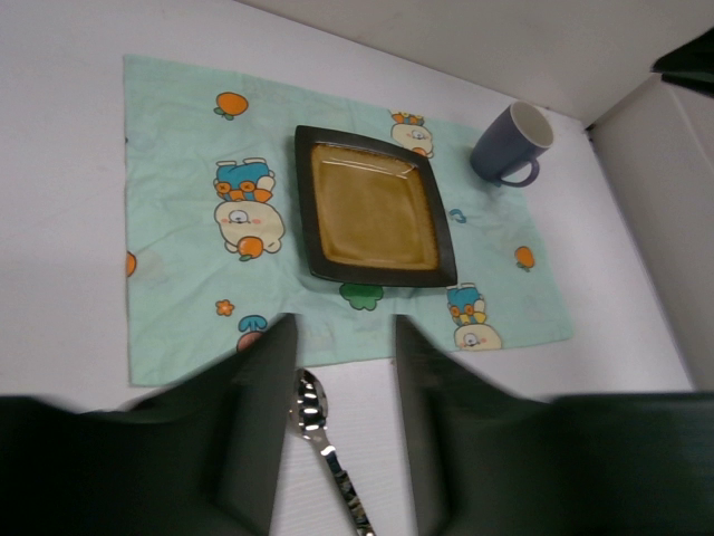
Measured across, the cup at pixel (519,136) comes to eight centimetres.
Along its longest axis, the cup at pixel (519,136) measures twelve centimetres.
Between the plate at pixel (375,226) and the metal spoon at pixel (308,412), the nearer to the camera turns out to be the metal spoon.
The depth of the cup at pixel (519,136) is fifty-eight centimetres.
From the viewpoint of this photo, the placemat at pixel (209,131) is forty-seven centimetres away.
